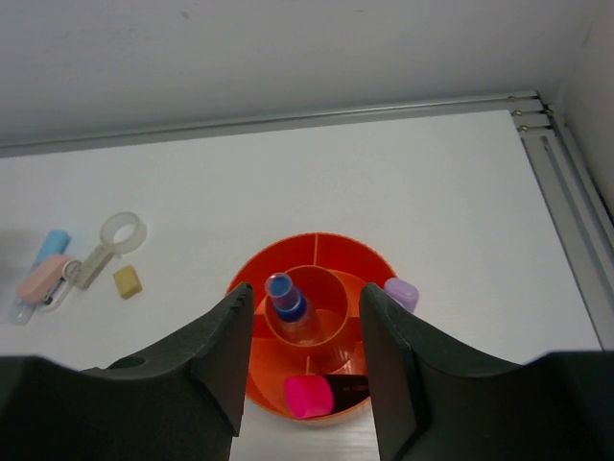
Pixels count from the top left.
I wonder if the point at [524, 58] is further away from the camera than the point at [360, 280]. Write 1 for yes and 0 for no.
1
is the point at [55, 262] behind the point at [498, 86] depth-wise
Write 1 for yes and 0 for no.
0
The point at [498, 86] from the point at [55, 262], distance? A rough figure will do.
About 62 centimetres.
